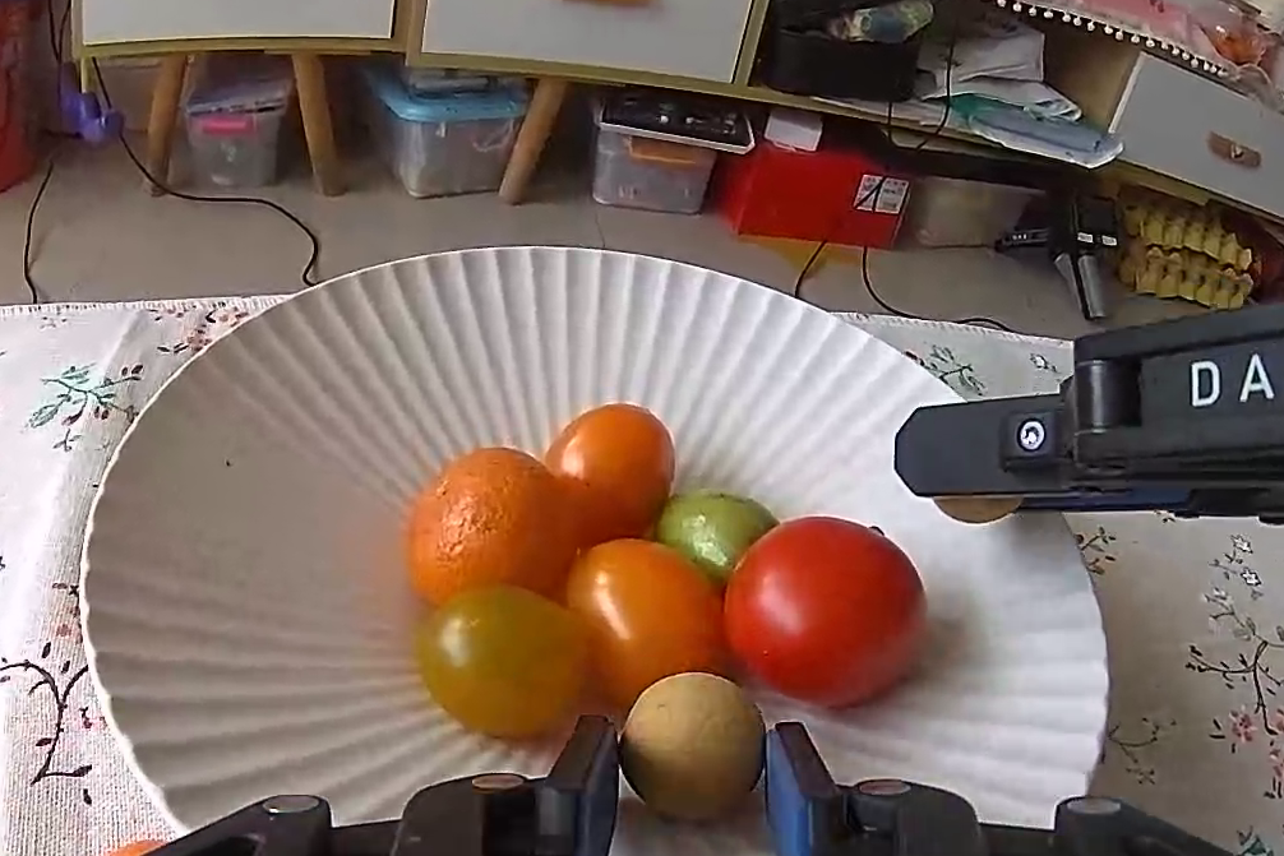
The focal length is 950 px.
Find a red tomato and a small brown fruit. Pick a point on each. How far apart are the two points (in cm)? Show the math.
Red tomato: pixel (823, 609), depth ≈ 17.1 cm
Small brown fruit: pixel (688, 744), depth ≈ 15.2 cm
Gap in the image plane ≈ 3.2 cm
Depth gap = 17.1 - 15.2 = 1.9 cm
Total distance = √(gap in the image plane² + depth gap²) = √(3.2² + 1.9²) = 3.7 cm
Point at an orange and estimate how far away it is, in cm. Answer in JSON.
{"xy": [492, 524], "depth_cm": 18.3}
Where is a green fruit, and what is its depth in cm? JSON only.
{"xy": [711, 530], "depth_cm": 20.2}
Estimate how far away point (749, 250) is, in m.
1.111
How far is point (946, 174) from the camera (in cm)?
115.9
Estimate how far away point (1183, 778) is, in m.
0.219
